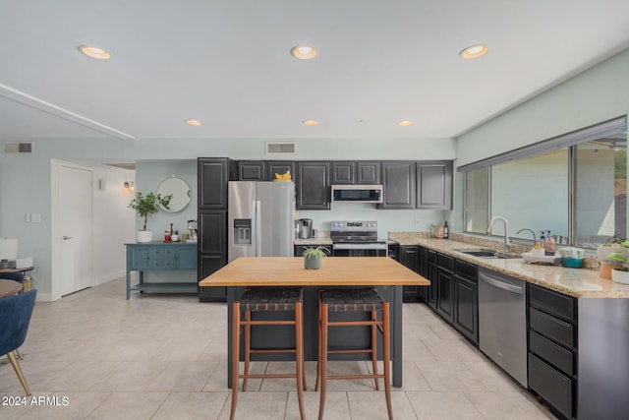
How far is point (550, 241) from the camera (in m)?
2.73
